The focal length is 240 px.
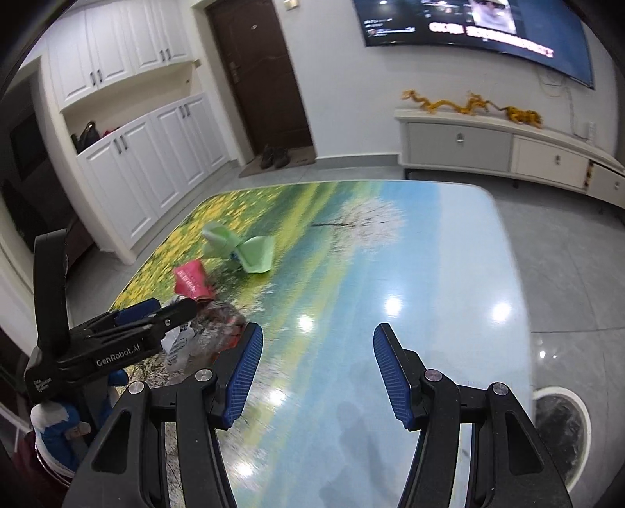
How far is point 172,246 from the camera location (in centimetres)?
39.7

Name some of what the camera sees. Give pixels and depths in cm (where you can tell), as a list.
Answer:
- TV cabinet (500, 148): 85.5 cm
- dark liner (559, 430)
- white wrapper (180, 343): 18.2 cm

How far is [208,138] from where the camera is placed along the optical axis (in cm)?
195.1

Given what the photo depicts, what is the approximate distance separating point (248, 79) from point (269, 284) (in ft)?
8.07

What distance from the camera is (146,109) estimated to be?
4.637ft

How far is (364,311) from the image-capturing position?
20.9 cm

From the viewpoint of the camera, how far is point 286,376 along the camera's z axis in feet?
0.59

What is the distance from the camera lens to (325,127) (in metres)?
1.42

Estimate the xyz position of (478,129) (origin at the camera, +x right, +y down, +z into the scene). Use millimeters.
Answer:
(785, -667, 844)

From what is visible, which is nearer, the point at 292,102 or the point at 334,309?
the point at 334,309

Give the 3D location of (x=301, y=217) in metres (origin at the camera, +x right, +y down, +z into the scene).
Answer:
(-0.024, -0.071, 0.344)

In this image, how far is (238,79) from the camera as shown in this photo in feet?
5.82

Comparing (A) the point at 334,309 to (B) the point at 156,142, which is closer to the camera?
(A) the point at 334,309

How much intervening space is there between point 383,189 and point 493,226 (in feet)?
0.58

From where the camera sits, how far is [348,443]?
0.432 ft

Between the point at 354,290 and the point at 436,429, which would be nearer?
the point at 436,429

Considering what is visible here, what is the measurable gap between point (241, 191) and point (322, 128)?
4.059 feet

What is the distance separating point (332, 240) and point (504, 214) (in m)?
1.10
